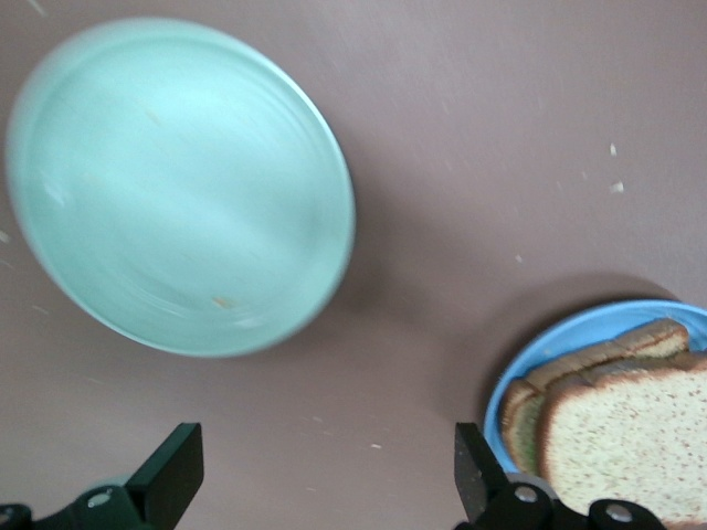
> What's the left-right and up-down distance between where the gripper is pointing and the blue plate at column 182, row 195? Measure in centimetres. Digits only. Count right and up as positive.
[-10.1, +9.9]
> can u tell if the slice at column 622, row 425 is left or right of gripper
right
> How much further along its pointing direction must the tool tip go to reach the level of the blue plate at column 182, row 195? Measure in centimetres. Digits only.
11.6
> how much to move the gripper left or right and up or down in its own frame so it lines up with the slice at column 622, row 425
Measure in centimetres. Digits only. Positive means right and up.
[+18.0, -4.7]
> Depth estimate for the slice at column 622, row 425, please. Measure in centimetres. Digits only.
27.1
